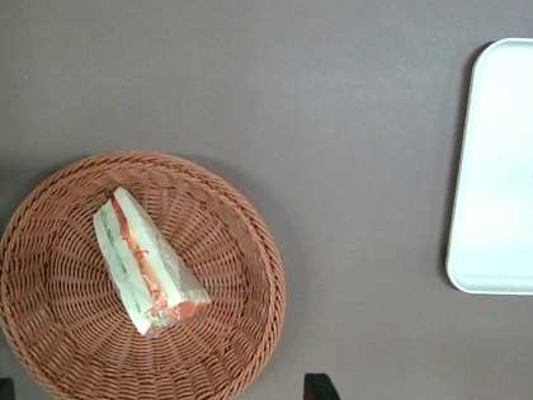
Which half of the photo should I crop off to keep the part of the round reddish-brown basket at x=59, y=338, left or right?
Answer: Right.
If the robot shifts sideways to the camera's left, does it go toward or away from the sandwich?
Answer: Toward.
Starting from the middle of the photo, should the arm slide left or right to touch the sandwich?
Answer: Left.
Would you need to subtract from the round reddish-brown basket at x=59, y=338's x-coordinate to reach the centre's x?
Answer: No.
